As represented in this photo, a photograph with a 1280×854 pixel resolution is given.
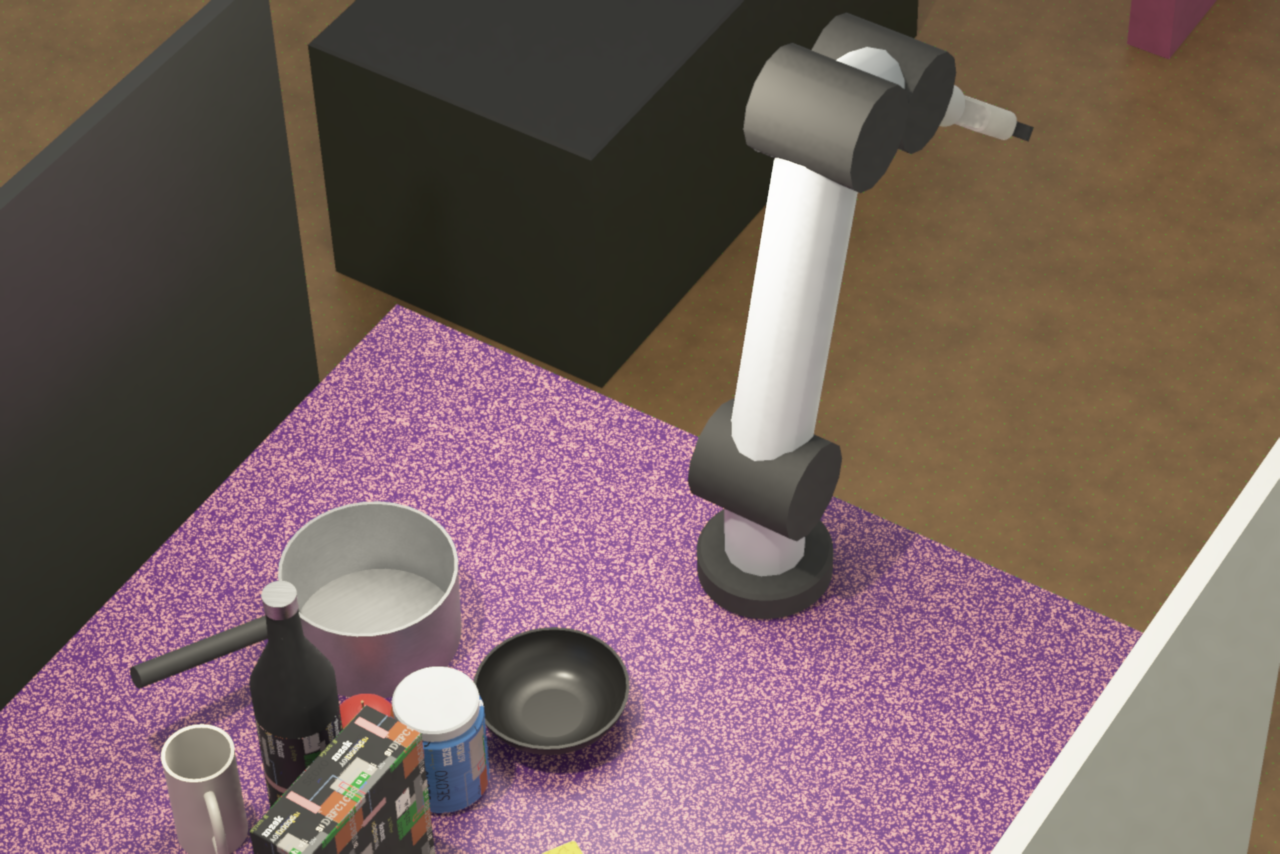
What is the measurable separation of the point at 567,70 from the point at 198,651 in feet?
5.07

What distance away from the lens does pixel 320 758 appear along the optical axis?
291.6 cm

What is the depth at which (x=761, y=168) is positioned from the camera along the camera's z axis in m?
4.83

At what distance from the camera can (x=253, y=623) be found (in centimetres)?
314.4

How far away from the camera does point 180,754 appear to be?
10.036 feet

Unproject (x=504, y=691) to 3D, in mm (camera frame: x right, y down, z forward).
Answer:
(-128, 250, 3197)

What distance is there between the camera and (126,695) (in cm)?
322.0

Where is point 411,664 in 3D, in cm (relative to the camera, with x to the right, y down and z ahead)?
(-21.5, 22.4, 318.7)

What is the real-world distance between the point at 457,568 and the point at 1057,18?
2.27 metres

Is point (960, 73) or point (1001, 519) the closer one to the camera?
point (1001, 519)

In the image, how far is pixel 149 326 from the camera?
11.258 ft

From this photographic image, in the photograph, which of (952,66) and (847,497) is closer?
(952,66)

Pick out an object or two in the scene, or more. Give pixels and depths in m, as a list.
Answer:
- bottle [291,694]: 2.953 m
- mug [205,790]: 3.012 m

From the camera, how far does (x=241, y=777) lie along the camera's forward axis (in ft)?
10.33

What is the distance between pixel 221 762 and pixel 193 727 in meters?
0.05

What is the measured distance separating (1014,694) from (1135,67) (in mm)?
2093

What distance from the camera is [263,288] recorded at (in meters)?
3.60

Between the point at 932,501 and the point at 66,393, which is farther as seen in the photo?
the point at 932,501
